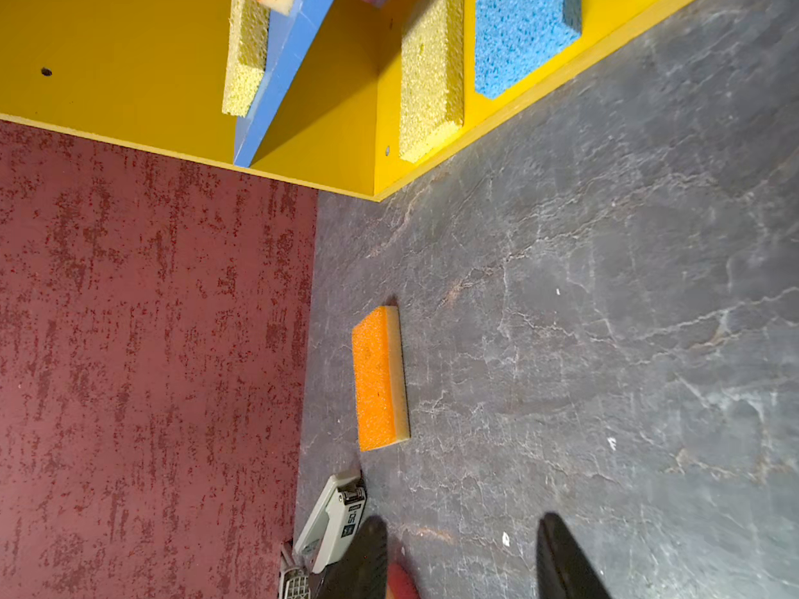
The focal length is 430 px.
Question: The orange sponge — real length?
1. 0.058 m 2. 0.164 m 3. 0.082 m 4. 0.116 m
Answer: 4.

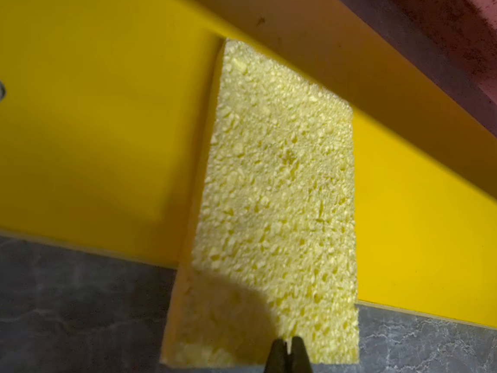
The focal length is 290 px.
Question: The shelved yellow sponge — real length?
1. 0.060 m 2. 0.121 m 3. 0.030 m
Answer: 2.

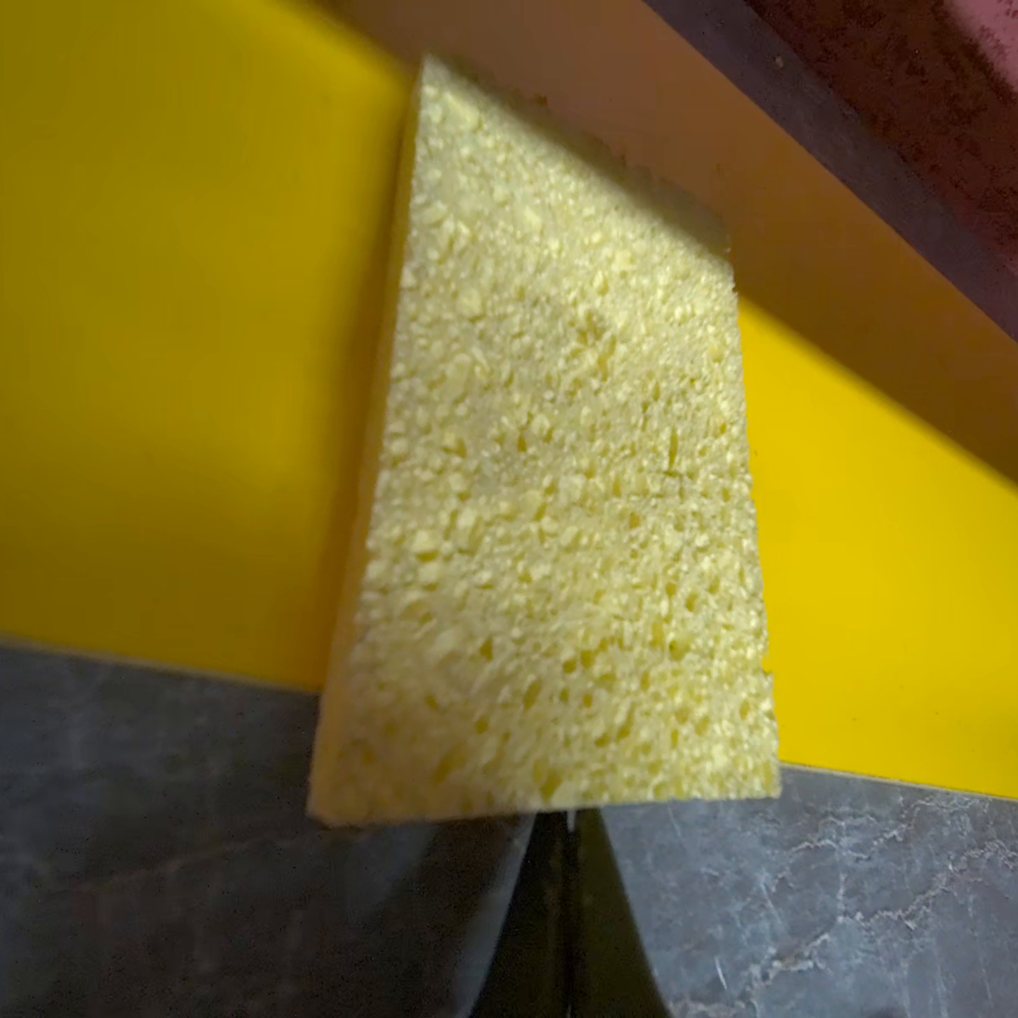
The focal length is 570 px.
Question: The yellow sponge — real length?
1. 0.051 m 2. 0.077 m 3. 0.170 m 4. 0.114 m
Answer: 4.

